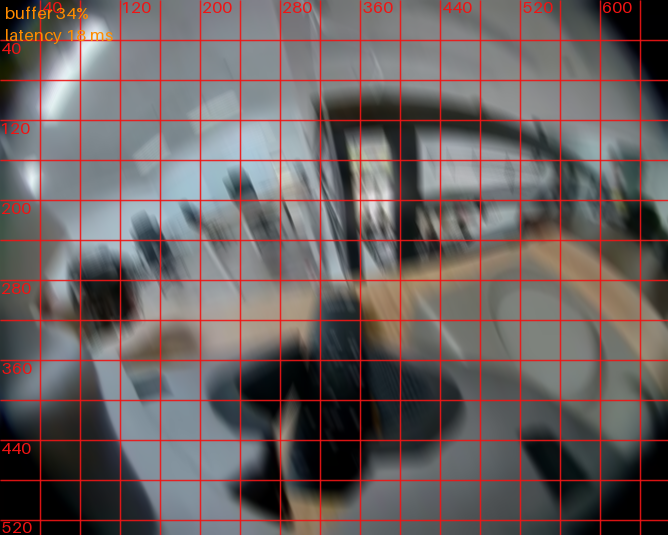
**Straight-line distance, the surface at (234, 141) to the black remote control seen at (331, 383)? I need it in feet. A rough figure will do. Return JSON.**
{"estimate_ft": 18}

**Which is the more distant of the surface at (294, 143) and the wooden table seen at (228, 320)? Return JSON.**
{"estimate": "surface at (294, 143)"}

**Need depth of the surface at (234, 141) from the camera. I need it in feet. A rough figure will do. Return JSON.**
{"estimate_ft": 11}

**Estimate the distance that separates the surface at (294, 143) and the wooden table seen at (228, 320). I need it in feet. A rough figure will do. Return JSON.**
{"estimate_ft": 16}

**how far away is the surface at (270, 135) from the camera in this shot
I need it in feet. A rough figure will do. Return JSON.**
{"estimate_ft": 11}

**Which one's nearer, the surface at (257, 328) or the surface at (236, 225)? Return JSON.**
{"estimate": "surface at (257, 328)"}

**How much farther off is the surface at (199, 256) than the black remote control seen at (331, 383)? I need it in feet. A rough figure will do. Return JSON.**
{"estimate_ft": 9}

